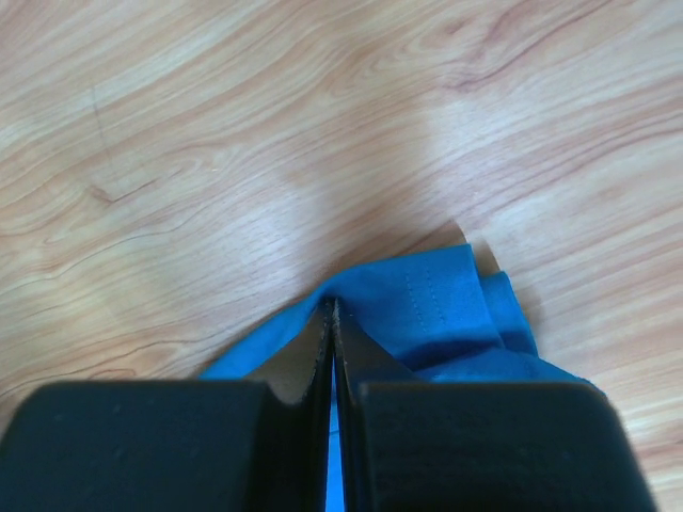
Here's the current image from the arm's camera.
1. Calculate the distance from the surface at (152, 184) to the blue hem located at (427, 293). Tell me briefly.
Around 9.9 cm, point to point.
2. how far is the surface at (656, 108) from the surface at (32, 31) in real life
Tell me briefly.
roughly 18.2 cm
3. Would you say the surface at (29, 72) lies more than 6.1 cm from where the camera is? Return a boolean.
true
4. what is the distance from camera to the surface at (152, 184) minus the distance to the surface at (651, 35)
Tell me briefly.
by 3.1 cm
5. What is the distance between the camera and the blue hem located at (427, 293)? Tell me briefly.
Somewhere near 13.6 cm.
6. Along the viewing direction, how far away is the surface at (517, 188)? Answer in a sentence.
I'd say 12.7 cm.
